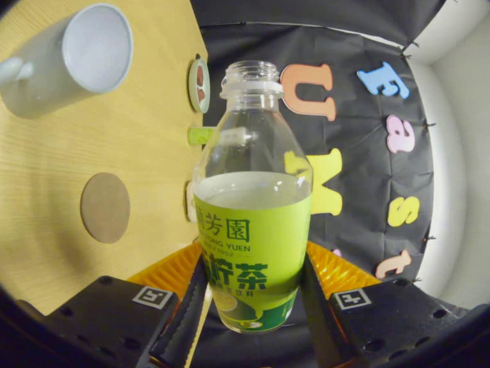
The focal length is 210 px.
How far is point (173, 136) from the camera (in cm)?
51.3
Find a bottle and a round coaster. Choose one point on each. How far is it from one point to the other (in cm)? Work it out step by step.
Bottle: at (252, 170), depth: about 9.0 cm
Round coaster: at (104, 197), depth: about 22.5 cm
Offset in the image plane: about 21.8 cm
Depth offset = 22.5 - 9.0 = 13.5 cm
Distance = sqrt(offset in the image plane^2 + depth offset^2) = sqrt(21.8^2 + 13.5^2) = 25.6 cm
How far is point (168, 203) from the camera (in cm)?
45.0
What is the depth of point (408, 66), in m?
1.039
